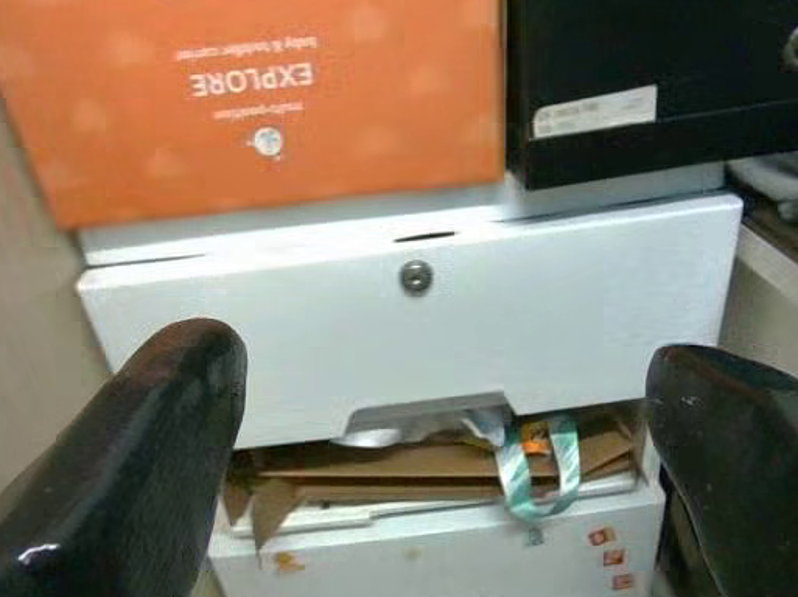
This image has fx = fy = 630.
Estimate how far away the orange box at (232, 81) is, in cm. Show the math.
Physical span ≈ 27.7 cm
Edge pixels: (9, 106), (500, 52)
Span in pixels = √((500 − 9)² + (106 − 52)²) = 494 px
Depth = focal length × physical span / span in pixels = 630 × 27.7 / 494 = 35.3 cm
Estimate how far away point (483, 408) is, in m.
0.49
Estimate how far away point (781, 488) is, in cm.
6.7
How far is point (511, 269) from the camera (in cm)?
41.6
